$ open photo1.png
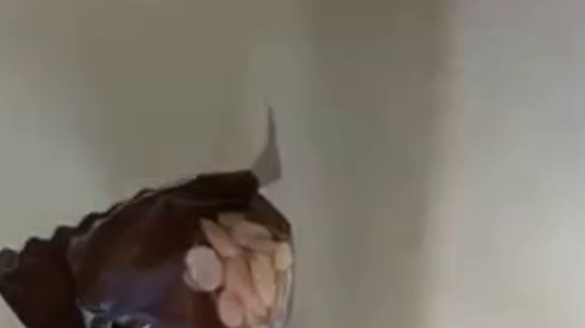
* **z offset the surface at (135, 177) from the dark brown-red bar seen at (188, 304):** 3.1 cm
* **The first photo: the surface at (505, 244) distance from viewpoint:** 13.4 cm
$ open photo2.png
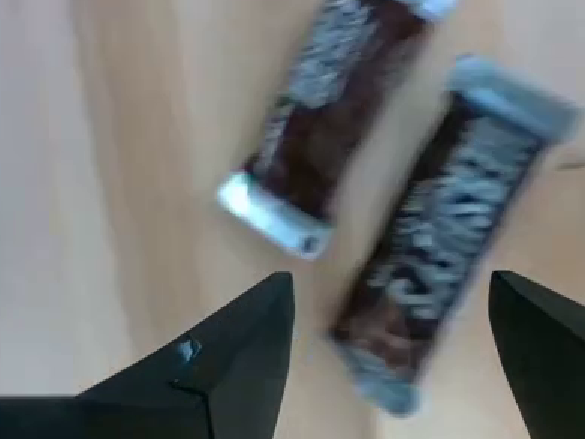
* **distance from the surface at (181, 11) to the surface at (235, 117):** 3.5 cm
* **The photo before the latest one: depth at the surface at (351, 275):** 13.1 cm
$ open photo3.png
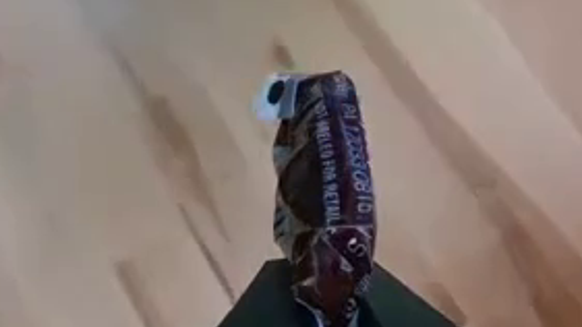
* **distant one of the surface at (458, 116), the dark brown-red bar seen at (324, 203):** The surface at (458, 116)
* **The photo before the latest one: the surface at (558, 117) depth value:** 10.4 cm
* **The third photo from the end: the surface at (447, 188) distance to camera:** 12.4 cm
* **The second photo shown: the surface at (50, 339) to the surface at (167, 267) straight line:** 4.6 cm
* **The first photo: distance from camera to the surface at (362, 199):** 12.2 cm
